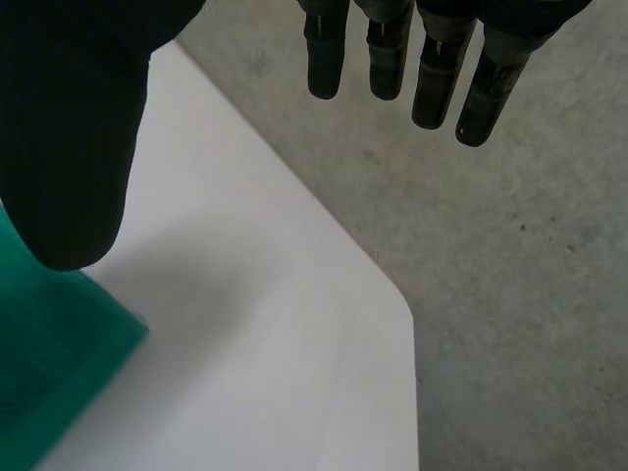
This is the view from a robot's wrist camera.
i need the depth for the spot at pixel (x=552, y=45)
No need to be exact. 490 millimetres from the camera.
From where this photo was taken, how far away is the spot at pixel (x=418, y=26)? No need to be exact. Approximately 534 millimetres.
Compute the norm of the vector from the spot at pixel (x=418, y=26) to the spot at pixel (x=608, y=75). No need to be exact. I get 248 millimetres.
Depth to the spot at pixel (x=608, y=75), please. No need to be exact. Approximately 481 millimetres.
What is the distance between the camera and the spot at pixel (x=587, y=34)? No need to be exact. Roughly 473 millimetres from the viewpoint.
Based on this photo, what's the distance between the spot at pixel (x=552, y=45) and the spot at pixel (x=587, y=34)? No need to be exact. About 36 millimetres, straight-line.
